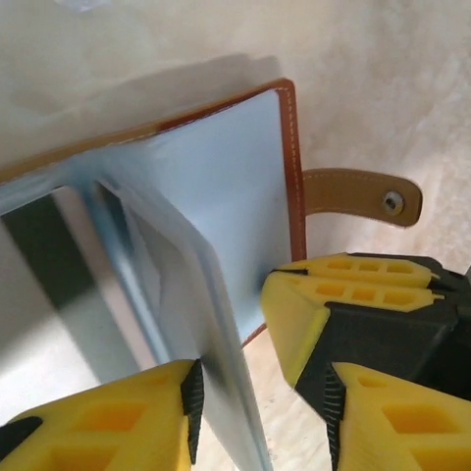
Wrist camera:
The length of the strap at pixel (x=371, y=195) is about 1.9 in.
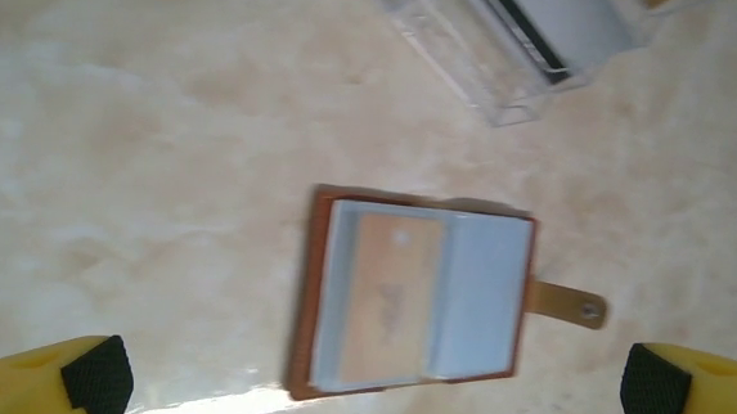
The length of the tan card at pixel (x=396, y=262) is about 3.4 in.
